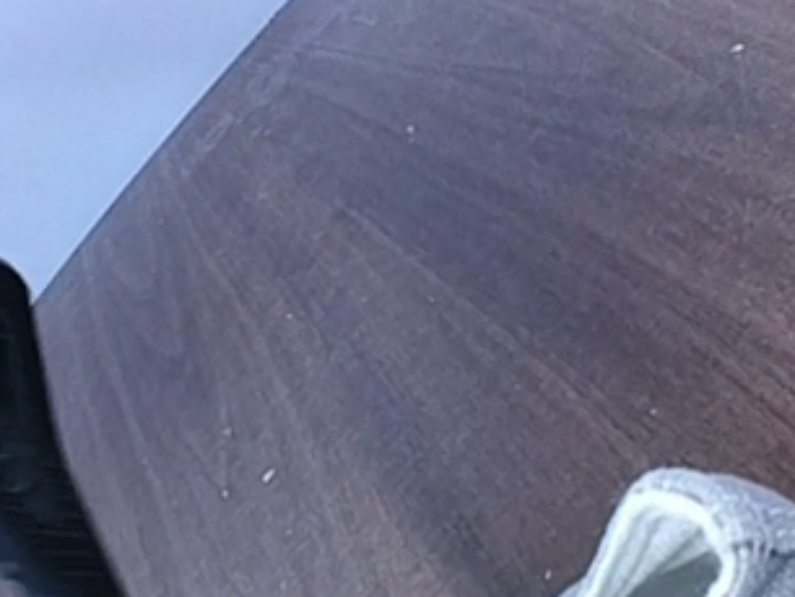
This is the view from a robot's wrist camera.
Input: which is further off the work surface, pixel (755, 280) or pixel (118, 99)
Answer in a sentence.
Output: The one that's higher is pixel (118, 99).
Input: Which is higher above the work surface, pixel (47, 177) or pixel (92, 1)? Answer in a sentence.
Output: Of pixel (47, 177) and pixel (92, 1), pixel (92, 1) is higher.
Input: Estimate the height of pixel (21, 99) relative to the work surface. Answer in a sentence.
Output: Measured up from the work surface, pixel (21, 99) is at 9.1 cm.
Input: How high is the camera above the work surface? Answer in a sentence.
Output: The lens's height over the work surface is 15.8 cm.
